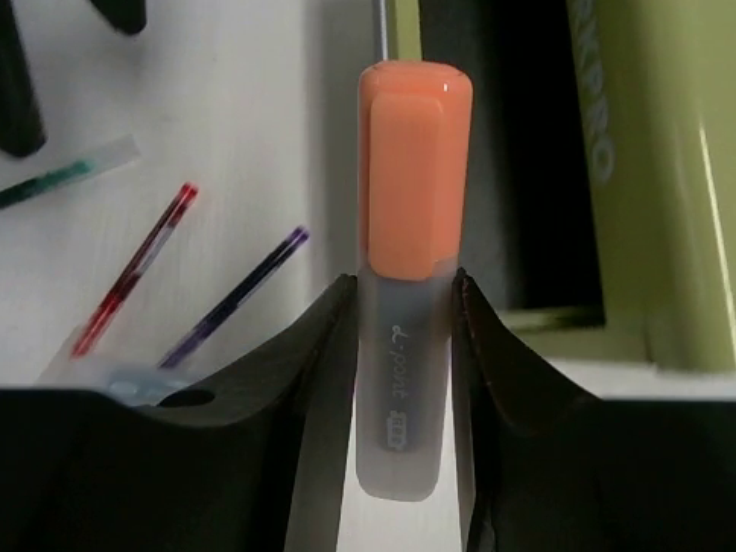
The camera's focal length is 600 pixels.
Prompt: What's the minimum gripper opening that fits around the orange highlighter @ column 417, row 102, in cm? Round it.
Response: 2 cm

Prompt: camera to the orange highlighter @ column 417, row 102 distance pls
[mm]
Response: 119 mm

